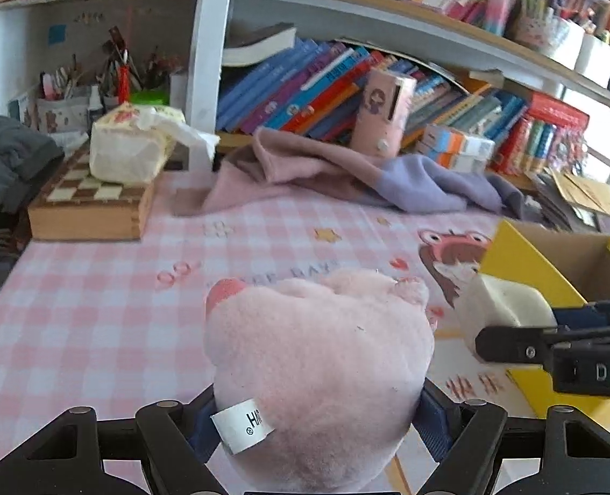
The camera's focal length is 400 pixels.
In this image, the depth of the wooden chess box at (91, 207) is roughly 42 cm.
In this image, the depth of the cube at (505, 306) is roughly 19 cm.
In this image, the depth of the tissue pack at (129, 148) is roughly 44 cm.
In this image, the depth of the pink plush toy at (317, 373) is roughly 11 cm.
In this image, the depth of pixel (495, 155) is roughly 83 cm.
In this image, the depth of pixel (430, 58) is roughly 82 cm.
